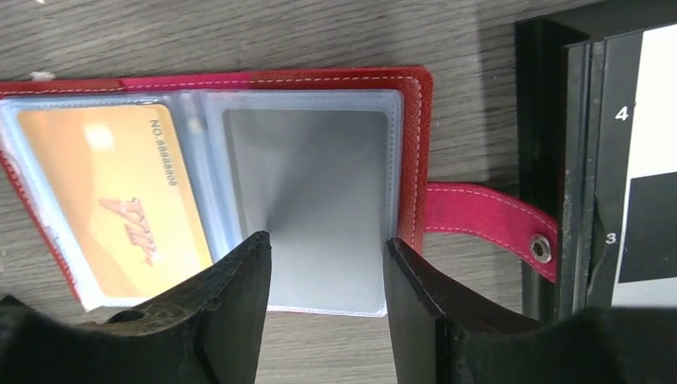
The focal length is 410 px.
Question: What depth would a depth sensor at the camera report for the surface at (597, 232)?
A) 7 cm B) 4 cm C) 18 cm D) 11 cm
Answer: D) 11 cm

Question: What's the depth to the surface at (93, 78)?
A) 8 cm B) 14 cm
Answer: B) 14 cm

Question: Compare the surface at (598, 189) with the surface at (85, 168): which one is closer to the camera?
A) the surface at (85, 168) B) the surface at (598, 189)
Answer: B) the surface at (598, 189)

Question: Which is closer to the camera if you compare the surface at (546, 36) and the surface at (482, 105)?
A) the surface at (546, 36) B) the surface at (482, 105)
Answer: A) the surface at (546, 36)

